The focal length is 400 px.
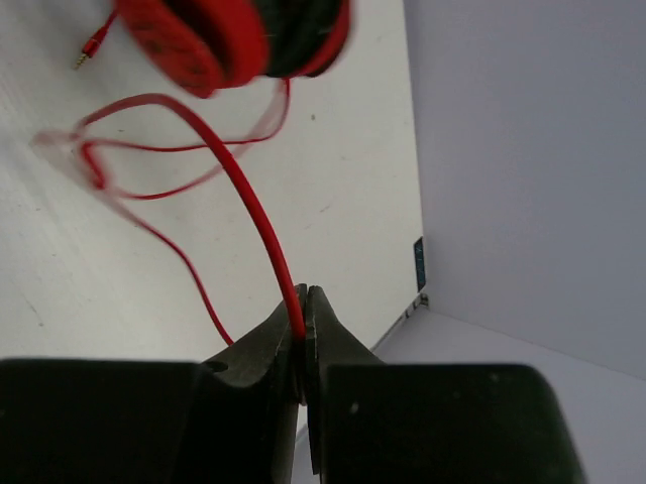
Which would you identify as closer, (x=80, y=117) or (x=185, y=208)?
(x=80, y=117)

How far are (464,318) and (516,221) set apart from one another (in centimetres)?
23.6

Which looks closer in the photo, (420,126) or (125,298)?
(125,298)

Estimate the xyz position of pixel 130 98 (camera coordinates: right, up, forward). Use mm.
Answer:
(-156, 121, 317)

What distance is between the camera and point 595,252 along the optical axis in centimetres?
53.1

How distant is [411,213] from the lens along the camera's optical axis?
70.3cm

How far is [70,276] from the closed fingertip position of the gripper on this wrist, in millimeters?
248

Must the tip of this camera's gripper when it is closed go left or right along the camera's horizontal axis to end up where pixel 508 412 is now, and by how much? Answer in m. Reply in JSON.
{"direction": "right", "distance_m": 0.021}

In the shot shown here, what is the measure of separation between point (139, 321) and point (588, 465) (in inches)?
22.23

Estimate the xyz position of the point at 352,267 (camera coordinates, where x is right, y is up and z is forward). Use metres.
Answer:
(0.044, -0.030, 0.598)

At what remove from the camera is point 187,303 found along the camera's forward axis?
0.392m

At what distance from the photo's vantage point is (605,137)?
45.9 centimetres

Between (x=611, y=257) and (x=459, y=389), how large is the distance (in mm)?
615

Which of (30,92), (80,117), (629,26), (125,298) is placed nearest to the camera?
(30,92)

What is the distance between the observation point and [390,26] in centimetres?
55.4

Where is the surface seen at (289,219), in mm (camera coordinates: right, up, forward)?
(-41, 35, 477)

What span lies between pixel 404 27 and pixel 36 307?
0.575 m

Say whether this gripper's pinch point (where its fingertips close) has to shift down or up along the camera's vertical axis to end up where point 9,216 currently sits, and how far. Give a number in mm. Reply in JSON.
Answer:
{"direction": "up", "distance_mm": 39}

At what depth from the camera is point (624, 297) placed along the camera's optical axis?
0.537 m

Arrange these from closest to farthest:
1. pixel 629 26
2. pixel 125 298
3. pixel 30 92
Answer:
pixel 30 92 < pixel 125 298 < pixel 629 26

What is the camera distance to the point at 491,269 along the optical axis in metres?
0.651

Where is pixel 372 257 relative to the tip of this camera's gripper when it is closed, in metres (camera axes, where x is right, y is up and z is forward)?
(0.086, 0.001, 0.485)

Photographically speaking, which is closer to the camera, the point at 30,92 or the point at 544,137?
the point at 30,92

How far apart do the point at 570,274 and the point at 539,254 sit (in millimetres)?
50

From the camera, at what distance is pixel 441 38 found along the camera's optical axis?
1.701 feet

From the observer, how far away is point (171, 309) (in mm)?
379

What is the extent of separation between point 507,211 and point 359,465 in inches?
24.37
